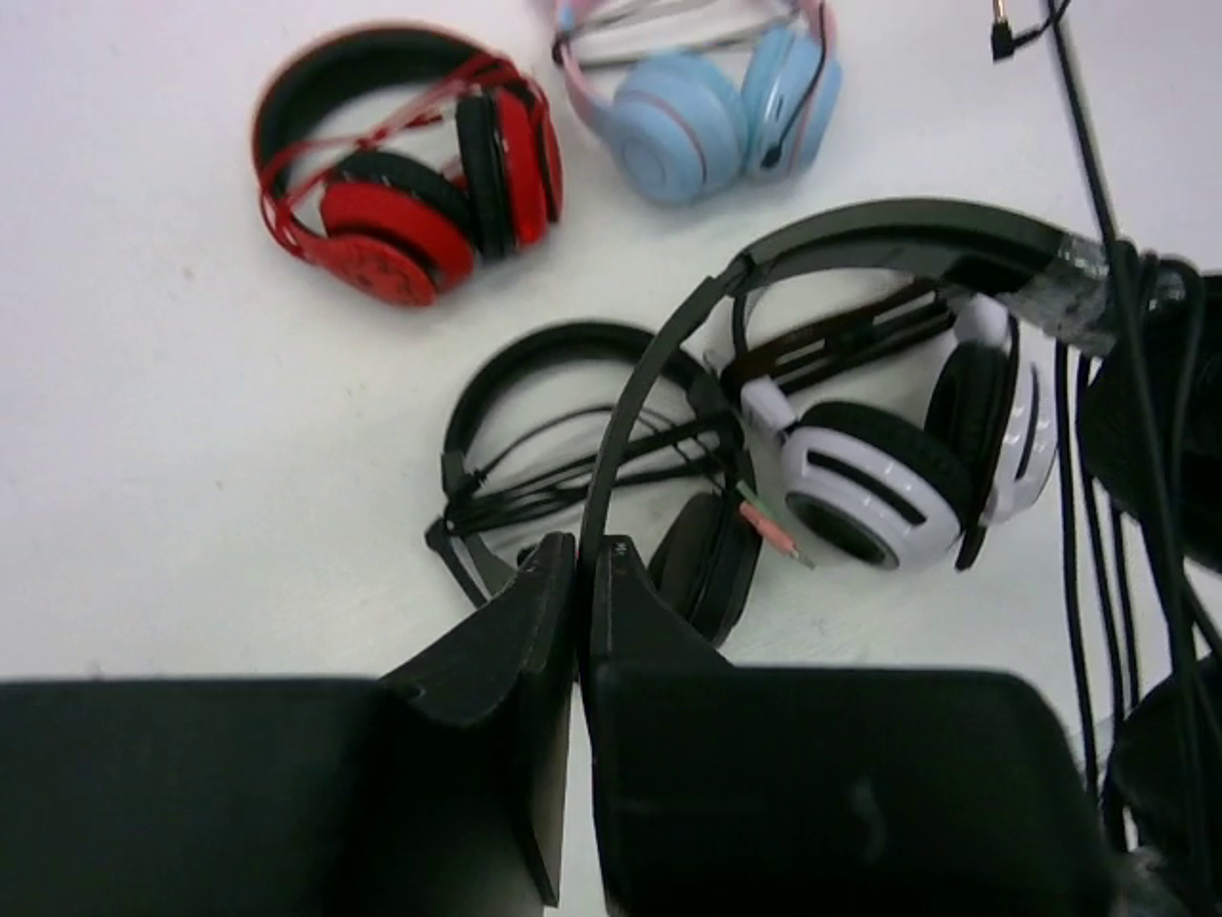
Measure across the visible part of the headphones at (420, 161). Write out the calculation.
Physical size ~ 16.3 cm
Edge pixels: (262, 192), (554, 136)
Apparent size = sqrt((554 - 262)**2 + (192 - 136)**2) = 297 px
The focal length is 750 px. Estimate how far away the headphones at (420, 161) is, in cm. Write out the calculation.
Distance from the camera = focal length * physical size / apparent size = 750 * 16.3 / 297 = 41.2 cm
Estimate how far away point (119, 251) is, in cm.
43.8
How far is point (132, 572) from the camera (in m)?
0.40
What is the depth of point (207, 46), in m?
0.47
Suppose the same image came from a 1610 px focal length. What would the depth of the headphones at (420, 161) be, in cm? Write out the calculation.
Distance from the camera = focal length * physical size / apparent size = 1610 * 16.3 / 297 = 88.4 cm
